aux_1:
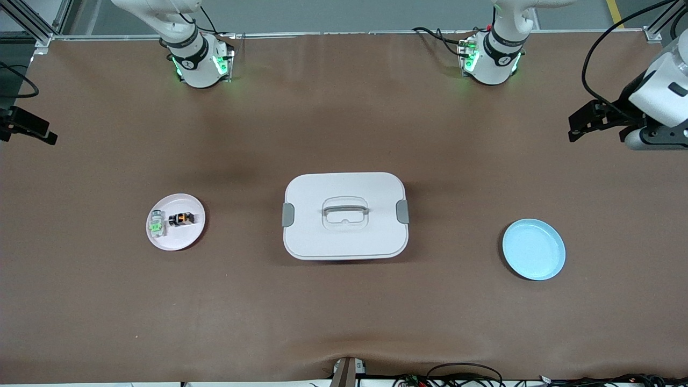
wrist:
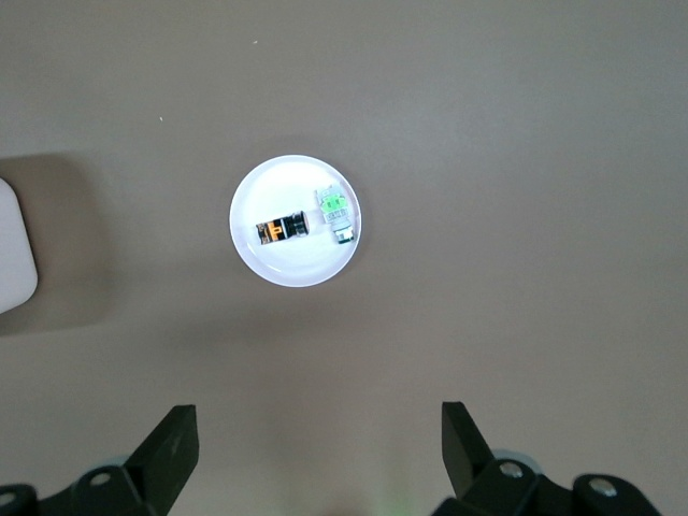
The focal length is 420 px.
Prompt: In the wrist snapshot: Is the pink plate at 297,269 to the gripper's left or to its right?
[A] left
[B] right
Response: A

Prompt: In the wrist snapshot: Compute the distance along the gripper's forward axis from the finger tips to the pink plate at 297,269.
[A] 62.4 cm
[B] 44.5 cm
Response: B

